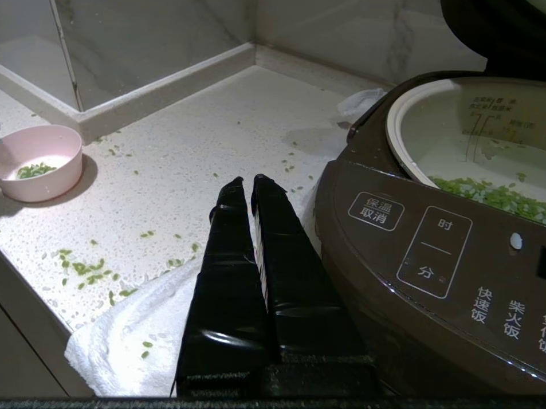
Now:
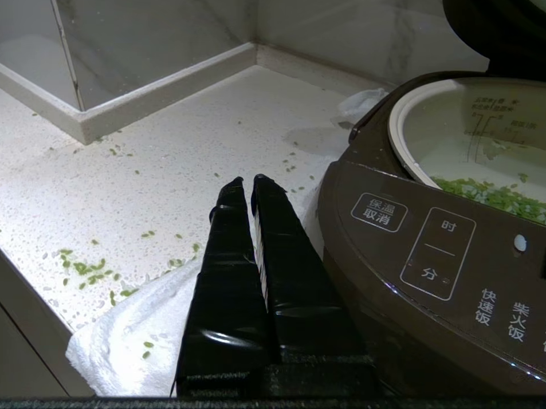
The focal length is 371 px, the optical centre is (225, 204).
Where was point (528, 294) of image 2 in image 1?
[524, 292]
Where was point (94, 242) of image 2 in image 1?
[93, 242]
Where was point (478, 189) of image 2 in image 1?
[476, 188]
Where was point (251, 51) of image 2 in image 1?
[250, 52]
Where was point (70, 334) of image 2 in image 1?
[69, 334]
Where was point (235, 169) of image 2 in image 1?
[235, 169]
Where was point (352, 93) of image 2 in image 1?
[350, 93]
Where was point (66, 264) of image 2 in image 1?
[65, 264]
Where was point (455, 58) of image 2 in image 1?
[453, 58]
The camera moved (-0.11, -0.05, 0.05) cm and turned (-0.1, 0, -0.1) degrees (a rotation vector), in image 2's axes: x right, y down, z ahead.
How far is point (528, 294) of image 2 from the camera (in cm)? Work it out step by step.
Match in image 1: (524, 292)
Lens distortion: small
Corrected for the turn = (524, 292) rotated by (0.1, 0, 0.1) degrees = (524, 292)
Disparity in x = 524 - 528 = -4 px, too small to triangulate
Depth ~ 13.9 cm
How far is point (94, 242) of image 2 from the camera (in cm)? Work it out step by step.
Match in image 1: (93, 242)
Lens distortion: small
Corrected for the turn = (93, 242) rotated by (0.1, 0, 0.1) degrees = (93, 241)
Disparity in x = 93 - 94 = -1 px, too small to triangulate
Depth ~ 41.4 cm
